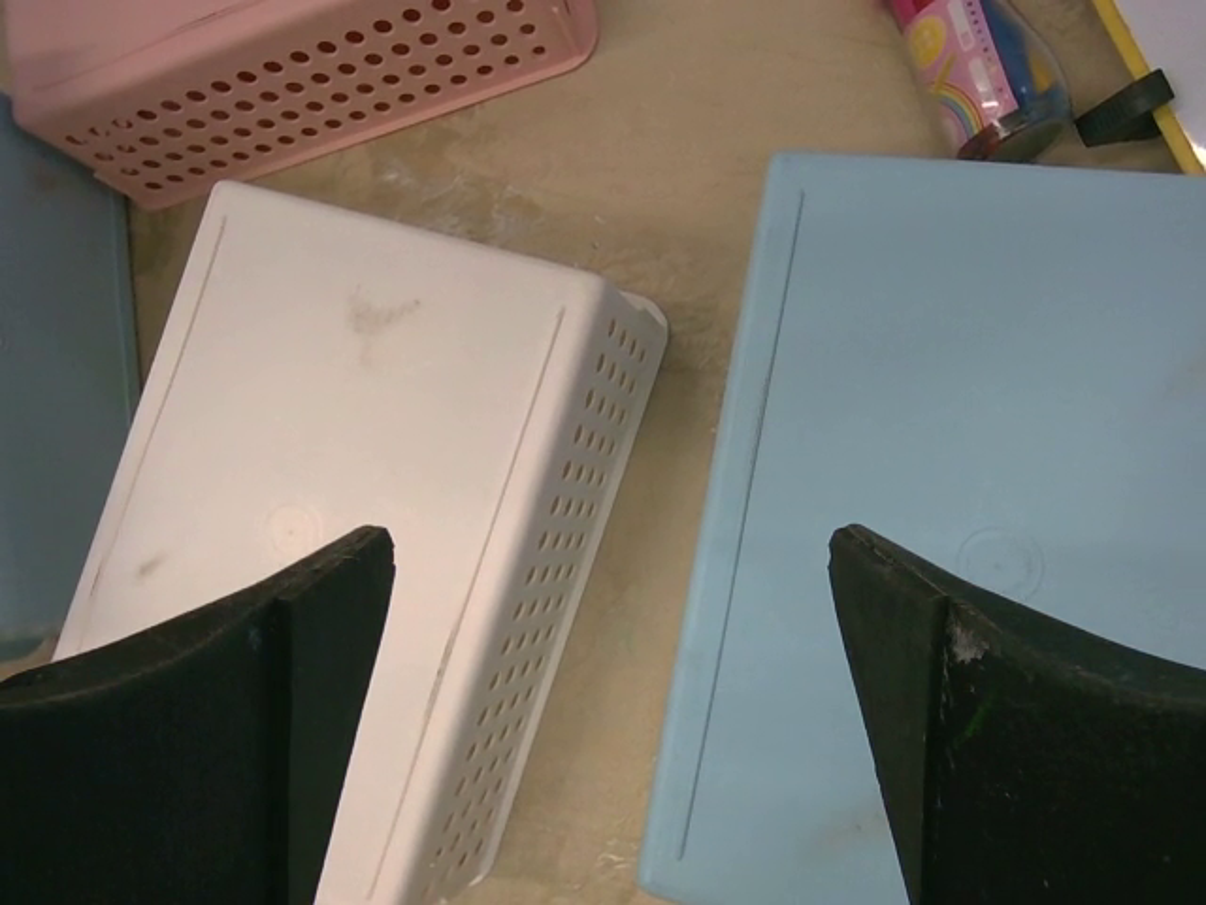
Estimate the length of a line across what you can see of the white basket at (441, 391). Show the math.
True size ~ 20.9 cm
Edge pixels: (117, 475), (567, 626)
Size in the image = sqrt((567 - 117)**2 + (626 - 475)**2) = 475 px
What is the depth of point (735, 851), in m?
0.243
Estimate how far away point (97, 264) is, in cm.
41.8
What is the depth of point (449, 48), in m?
0.354
